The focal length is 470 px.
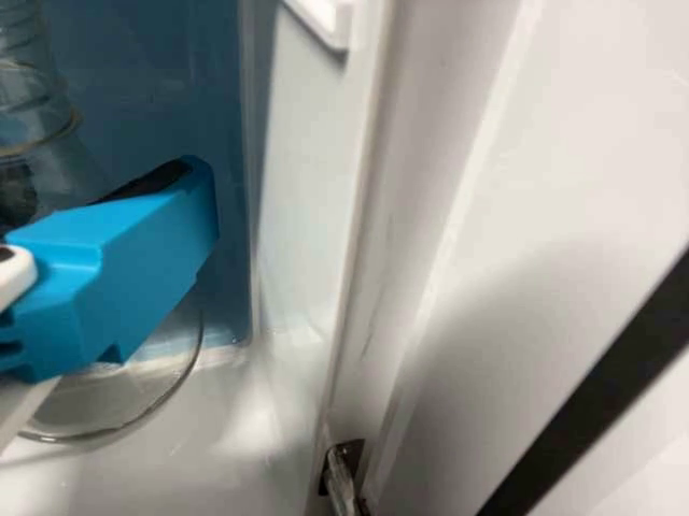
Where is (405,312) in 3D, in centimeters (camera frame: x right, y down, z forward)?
(1.4, 1.1, 9.8)

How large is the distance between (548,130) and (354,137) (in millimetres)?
31

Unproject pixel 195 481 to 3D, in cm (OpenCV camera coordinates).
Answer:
(-5.3, 8.1, 17.2)

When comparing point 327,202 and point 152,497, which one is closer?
point 327,202

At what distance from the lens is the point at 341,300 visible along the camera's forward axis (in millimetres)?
99

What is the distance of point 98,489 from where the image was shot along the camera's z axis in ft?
0.548

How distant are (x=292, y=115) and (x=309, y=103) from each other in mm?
13

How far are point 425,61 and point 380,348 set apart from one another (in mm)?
63

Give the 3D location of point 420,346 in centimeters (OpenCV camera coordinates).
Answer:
(1.7, 1.9, 9.9)

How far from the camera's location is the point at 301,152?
108 millimetres

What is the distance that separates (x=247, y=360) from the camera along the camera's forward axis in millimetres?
204

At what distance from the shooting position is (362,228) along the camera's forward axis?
0.292ft

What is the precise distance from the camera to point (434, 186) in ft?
0.262

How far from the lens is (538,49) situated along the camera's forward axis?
0.200 ft

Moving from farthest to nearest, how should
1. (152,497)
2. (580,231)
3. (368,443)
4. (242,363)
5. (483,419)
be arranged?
1. (242,363)
2. (152,497)
3. (368,443)
4. (483,419)
5. (580,231)

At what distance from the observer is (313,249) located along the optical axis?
0.362 ft

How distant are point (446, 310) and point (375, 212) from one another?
2.3 centimetres

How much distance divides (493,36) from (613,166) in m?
0.024

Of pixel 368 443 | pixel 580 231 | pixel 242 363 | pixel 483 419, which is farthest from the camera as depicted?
pixel 242 363

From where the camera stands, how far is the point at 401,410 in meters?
0.112

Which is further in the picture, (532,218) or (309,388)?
(309,388)

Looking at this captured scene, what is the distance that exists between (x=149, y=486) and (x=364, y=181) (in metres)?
0.148

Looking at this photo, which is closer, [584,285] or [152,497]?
[584,285]
